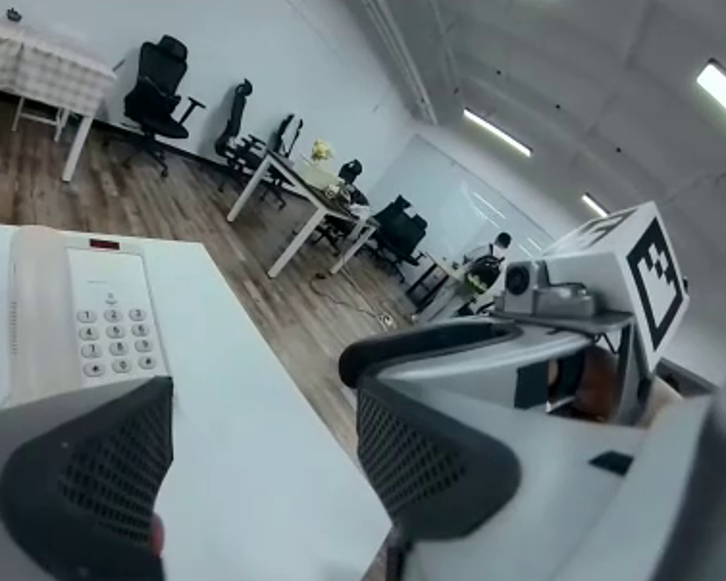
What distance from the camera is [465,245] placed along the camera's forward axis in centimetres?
552.6

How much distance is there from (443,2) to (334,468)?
16.509ft

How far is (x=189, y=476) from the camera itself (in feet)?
0.803

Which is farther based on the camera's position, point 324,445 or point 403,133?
point 403,133

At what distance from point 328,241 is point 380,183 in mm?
2768

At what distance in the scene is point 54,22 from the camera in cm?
73.9

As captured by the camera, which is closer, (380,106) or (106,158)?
(106,158)

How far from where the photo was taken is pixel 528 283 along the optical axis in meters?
0.177

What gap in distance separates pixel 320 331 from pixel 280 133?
272.8 cm

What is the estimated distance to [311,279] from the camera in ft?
8.921

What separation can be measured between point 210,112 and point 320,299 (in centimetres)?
234.5

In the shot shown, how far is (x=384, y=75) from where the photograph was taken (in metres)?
4.097

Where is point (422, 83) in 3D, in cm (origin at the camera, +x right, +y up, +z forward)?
(116.1, 324.1, 413.9)

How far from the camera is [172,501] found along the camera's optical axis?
0.705 feet

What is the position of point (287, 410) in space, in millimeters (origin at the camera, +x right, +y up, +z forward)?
(-103, -182, 417)

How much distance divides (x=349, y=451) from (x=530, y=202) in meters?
5.286

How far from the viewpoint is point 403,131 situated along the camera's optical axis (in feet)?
18.908

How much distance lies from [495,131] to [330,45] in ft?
9.508

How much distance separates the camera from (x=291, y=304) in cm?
213.3

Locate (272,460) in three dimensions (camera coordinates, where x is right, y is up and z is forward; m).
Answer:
(-0.101, -0.221, 0.340)

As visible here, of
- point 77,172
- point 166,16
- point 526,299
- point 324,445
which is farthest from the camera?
point 166,16

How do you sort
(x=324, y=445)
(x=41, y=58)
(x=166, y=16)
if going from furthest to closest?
(x=166, y=16) → (x=41, y=58) → (x=324, y=445)
